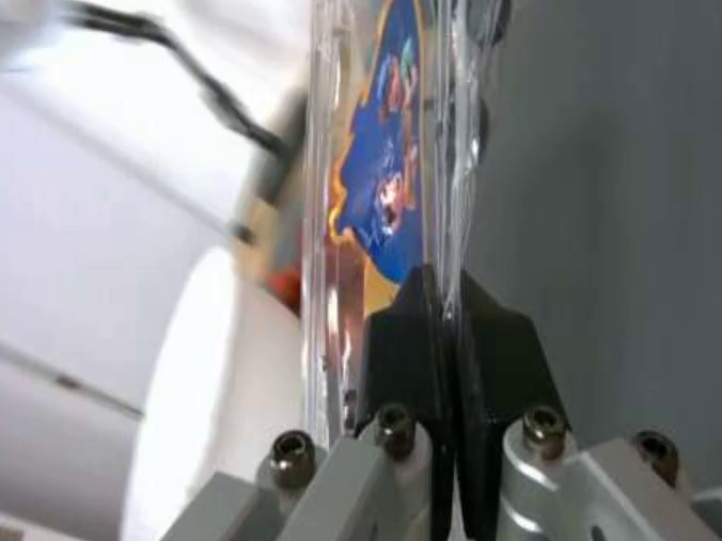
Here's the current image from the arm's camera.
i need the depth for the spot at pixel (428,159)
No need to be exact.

14 centimetres

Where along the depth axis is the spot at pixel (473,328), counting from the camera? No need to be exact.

11 centimetres

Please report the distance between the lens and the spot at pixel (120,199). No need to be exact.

129 centimetres

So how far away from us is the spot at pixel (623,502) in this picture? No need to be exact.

7 centimetres

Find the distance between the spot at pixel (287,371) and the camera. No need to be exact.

44 centimetres

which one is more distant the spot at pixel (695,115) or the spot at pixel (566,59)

The spot at pixel (566,59)

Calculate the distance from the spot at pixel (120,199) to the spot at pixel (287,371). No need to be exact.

101 centimetres

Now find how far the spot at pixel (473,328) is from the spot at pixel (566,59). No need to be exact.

32 centimetres

